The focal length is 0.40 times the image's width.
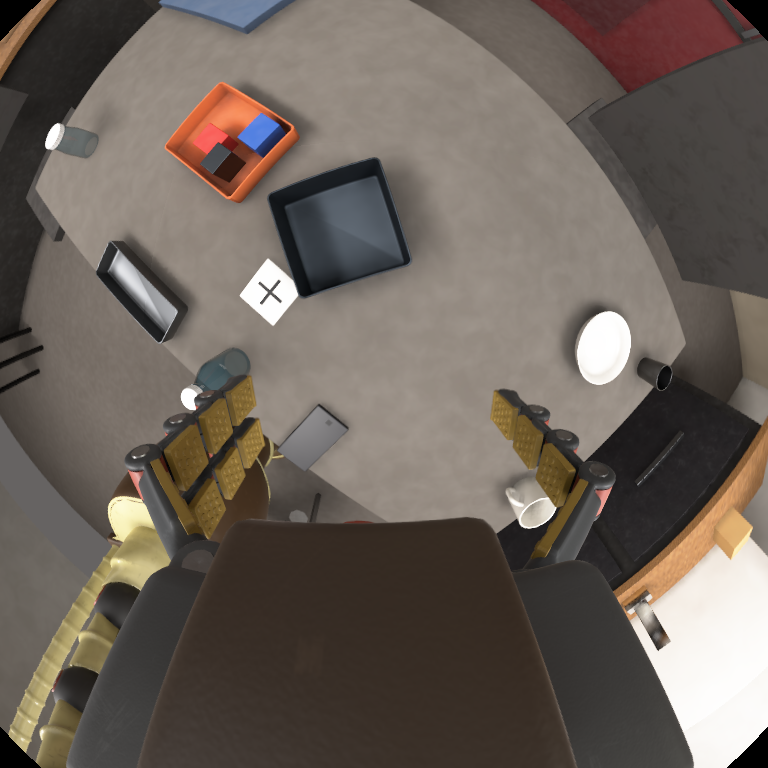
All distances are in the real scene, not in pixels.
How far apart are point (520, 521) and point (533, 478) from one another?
0.114m

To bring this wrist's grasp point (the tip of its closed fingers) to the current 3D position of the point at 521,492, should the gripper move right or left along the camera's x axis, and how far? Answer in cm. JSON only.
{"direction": "right", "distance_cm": 33.3}

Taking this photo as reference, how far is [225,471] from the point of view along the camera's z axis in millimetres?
123

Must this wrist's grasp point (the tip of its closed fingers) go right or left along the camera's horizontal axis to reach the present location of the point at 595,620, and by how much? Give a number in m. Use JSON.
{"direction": "right", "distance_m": 0.038}

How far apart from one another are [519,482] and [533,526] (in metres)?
0.120

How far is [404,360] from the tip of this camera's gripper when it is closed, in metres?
0.419

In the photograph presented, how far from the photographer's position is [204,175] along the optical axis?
416 millimetres

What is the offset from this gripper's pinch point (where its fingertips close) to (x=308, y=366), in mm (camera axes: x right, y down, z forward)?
(-139, -47, 411)

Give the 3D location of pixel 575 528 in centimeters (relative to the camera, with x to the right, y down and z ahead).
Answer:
(5.5, 4.1, 7.0)

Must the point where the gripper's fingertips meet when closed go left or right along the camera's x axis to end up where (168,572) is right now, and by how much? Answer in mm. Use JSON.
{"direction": "left", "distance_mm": 35}

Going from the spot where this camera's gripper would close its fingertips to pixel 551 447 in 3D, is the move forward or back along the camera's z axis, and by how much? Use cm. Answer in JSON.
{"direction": "back", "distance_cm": 6.0}

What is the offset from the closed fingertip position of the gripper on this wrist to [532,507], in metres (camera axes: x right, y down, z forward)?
(0.390, 0.307, 0.529)

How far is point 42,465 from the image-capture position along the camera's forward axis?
161.7 centimetres

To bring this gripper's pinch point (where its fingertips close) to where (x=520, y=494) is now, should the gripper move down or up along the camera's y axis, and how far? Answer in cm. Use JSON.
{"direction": "down", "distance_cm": 24.9}

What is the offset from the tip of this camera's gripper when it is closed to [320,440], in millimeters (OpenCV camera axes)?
(-126, 103, 456)

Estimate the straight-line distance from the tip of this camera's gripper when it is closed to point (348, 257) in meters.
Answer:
0.416

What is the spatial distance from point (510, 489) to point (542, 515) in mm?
122

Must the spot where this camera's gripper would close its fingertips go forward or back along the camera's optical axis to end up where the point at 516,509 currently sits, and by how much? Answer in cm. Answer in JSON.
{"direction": "forward", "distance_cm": 48.0}

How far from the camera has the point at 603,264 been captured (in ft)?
1.683

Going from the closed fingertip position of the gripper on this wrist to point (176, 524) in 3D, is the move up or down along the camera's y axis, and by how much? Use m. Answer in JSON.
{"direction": "down", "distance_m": 0.021}
